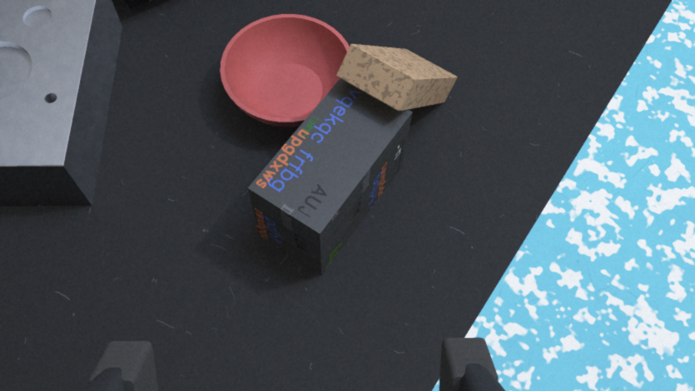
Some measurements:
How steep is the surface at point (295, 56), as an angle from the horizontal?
about 37°
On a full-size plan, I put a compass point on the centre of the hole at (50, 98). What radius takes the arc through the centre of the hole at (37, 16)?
about 6.7 cm
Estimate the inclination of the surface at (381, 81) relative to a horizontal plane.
about 43°
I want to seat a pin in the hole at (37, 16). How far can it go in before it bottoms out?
about 0.3 cm
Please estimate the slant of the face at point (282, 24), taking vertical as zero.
about 17°
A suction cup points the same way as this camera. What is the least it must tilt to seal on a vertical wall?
about 63°
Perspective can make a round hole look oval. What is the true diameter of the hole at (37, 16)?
about 1.8 cm
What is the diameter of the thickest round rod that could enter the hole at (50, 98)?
about 0.7 cm
